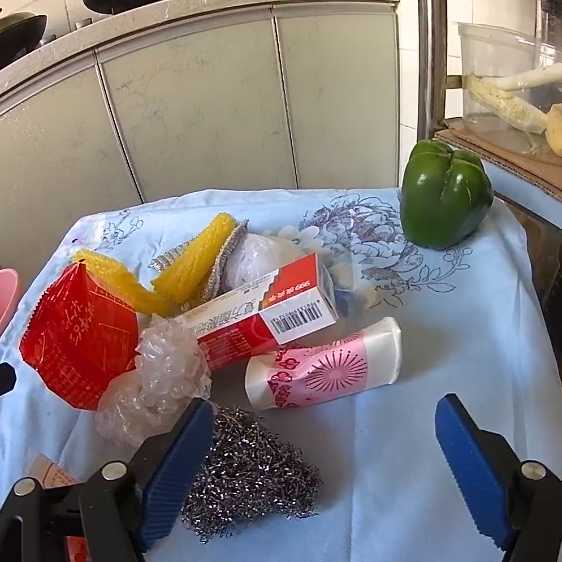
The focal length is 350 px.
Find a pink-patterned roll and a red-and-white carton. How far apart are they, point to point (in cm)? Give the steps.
Pink-patterned roll: pixel (323, 370), depth ≈ 17.2 cm
Red-and-white carton: pixel (267, 314), depth ≈ 17.6 cm
Difference across the image ≈ 4.0 cm
Depth difference = 17.6 - 17.2 = 0.4 cm
Total distance = √(difference across the image² + depth difference²) = √(4.0² + 0.4²) = 4.0 cm
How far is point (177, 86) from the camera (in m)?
0.571
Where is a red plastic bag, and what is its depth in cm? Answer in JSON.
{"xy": [80, 342], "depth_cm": 15.9}
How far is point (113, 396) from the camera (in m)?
0.155
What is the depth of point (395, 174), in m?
1.088
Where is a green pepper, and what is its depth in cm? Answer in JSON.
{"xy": [445, 195], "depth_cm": 23.9}
